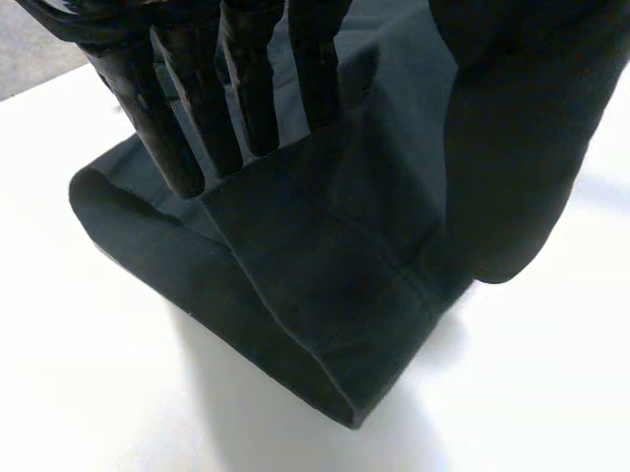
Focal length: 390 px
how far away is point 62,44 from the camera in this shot Approx. 599 millimeters.
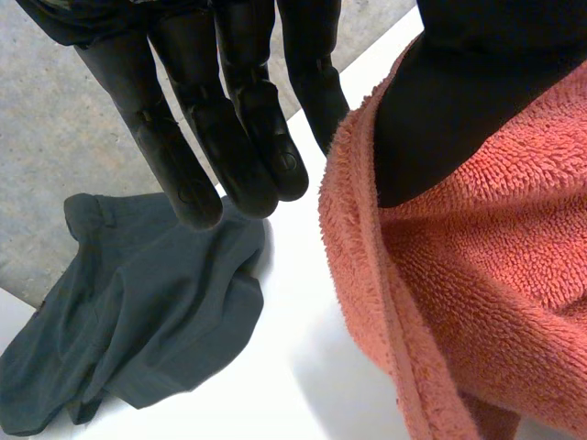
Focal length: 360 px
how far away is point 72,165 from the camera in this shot Approx. 556 millimeters.
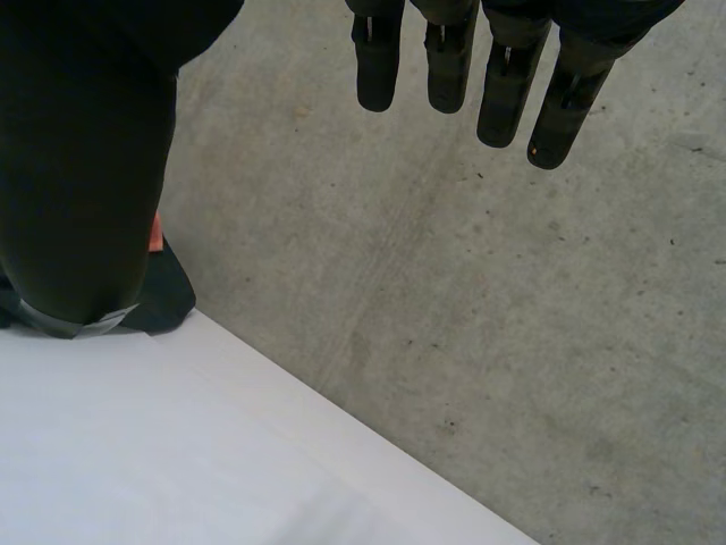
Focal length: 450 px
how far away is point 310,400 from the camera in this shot Approx. 702 millimeters.
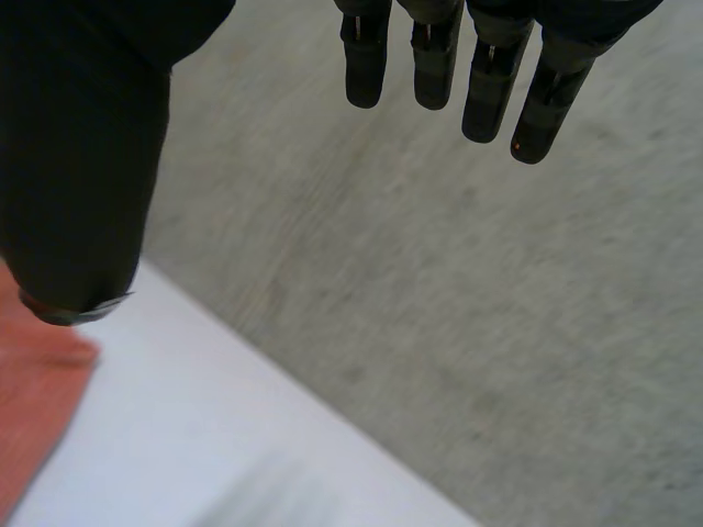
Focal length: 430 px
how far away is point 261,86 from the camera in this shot Approx. 733 millimeters.
